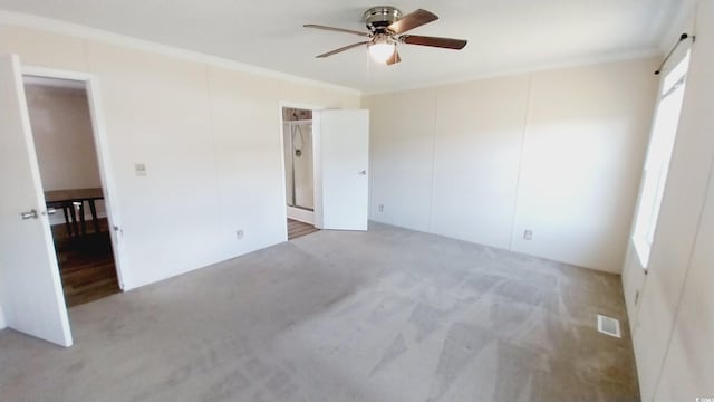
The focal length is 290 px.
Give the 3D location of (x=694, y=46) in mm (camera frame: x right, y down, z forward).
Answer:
(2044, -936, 1777)

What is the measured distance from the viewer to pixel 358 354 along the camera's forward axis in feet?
6.74

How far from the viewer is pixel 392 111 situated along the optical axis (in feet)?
16.6

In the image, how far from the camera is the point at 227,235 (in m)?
3.74

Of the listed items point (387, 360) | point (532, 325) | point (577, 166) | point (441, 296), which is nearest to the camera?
point (387, 360)

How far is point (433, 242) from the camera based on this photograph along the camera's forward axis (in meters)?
4.39

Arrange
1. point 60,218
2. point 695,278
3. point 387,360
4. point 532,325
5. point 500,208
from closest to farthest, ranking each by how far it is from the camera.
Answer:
point 695,278 → point 387,360 → point 532,325 → point 500,208 → point 60,218

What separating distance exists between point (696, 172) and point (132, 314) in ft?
12.7

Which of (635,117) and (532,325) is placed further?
(635,117)

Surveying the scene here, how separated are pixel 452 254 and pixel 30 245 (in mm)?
4051

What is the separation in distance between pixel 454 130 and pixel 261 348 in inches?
147

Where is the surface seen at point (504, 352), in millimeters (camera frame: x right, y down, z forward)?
(1048, 1072, 2080)

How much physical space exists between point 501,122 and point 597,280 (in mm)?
2155

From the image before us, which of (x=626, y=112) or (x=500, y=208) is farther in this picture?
(x=500, y=208)

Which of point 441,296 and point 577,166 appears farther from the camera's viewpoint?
point 577,166

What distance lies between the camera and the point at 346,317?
249 cm

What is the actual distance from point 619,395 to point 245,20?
11.6ft

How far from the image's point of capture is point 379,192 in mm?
5457

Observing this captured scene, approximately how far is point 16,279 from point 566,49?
5146 mm

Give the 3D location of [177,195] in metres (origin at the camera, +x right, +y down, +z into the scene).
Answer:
(-1.96, -0.06, 3.21)

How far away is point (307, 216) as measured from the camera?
17.9 feet

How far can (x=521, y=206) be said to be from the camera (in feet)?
12.8

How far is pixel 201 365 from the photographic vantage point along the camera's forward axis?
6.36 ft
